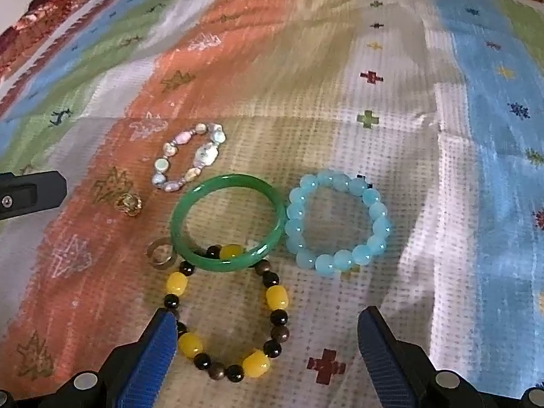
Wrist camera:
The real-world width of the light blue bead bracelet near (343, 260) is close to 0.063 m.
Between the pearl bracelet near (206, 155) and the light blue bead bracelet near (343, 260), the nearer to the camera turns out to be the light blue bead bracelet.
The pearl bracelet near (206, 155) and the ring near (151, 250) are 0.082 m apart.
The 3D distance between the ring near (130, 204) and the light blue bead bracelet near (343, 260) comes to 0.162 m.
